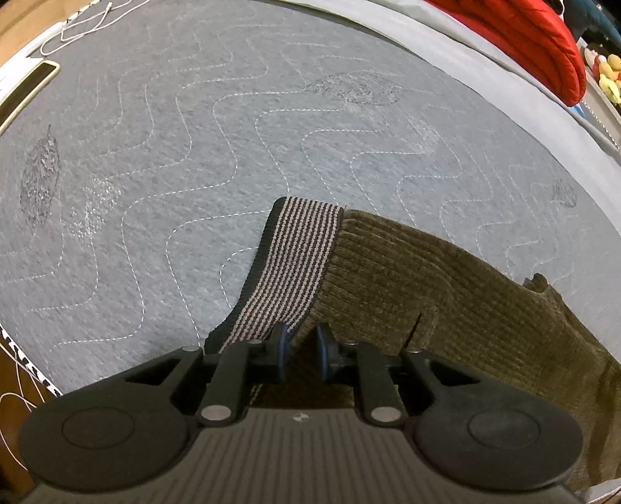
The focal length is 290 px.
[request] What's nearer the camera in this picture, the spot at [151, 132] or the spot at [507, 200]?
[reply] the spot at [151, 132]
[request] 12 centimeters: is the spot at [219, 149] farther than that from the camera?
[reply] yep
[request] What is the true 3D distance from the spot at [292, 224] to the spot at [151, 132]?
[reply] 20.5 centimeters
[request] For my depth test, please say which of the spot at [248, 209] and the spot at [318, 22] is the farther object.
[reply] the spot at [318, 22]
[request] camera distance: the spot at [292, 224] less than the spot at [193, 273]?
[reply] yep
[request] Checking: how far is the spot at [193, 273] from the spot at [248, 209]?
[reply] 7.3 centimeters
